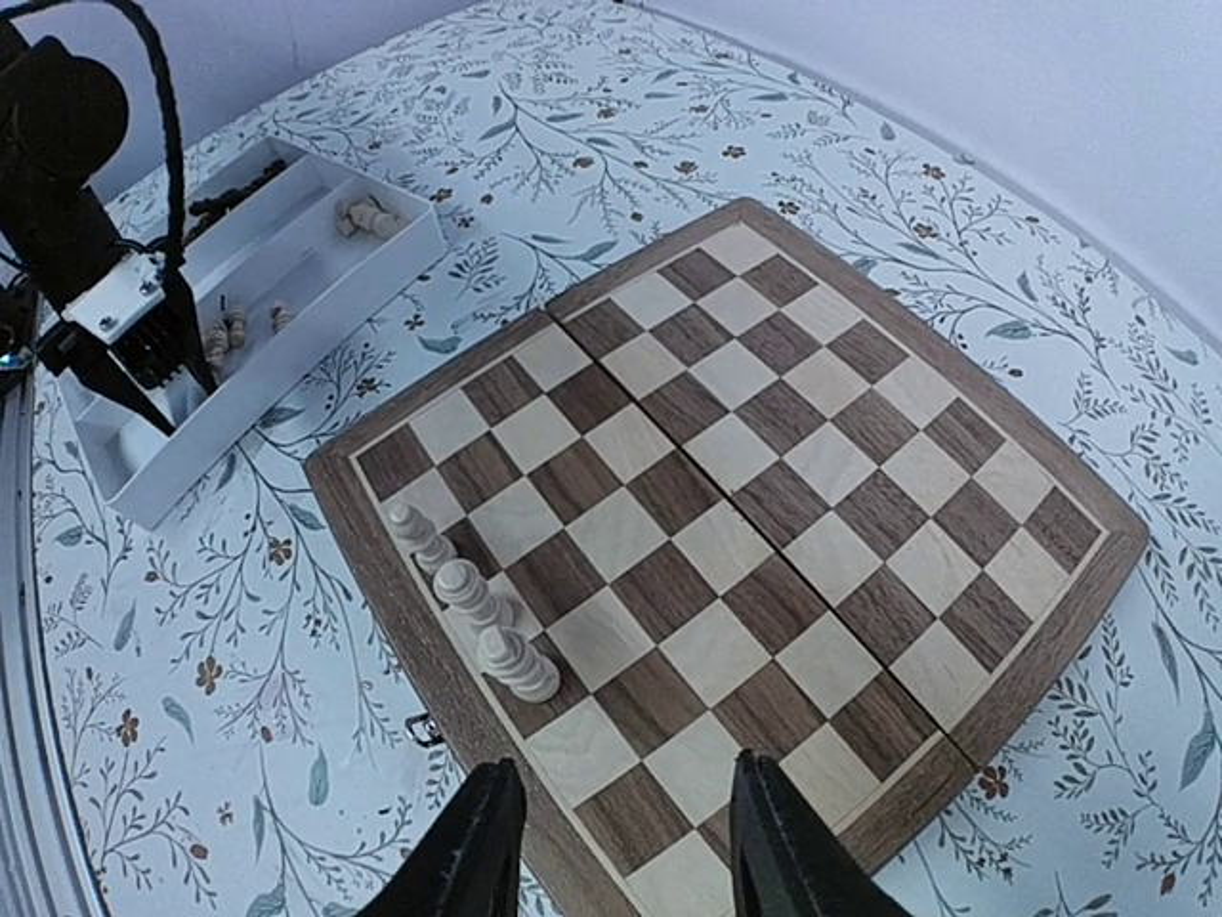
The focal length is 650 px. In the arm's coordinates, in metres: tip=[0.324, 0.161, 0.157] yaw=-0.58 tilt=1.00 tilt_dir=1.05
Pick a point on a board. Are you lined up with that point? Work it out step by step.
Board: pixel (778, 530)
Where the gripper would land if lowered straight down: (656, 804)
Offset right in the picture ≈ 0.051 m
Offset up in the picture ≈ 0.101 m
Picture right, in the arm's axes = (cos(yaw), sin(yaw)) = (cos(-0.58), sin(-0.58)) = (0.836, -0.548)
Picture up, in the arm's axes = (-sin(yaw), cos(yaw)) = (0.548, 0.836)
Move = offset right × picture right + offset up × picture up = 0.051 × (0.836, -0.548) + 0.101 × (0.548, 0.836) = (0.098, 0.056) m
New position = tip + move = (0.324, 0.161) + (0.098, 0.056) = (0.422, 0.217) m
Distance to move = √(0.098² + 0.056²) = 0.113 m
Lined up (within 0.02 m)? 0.113 ≥ 0.02, so no
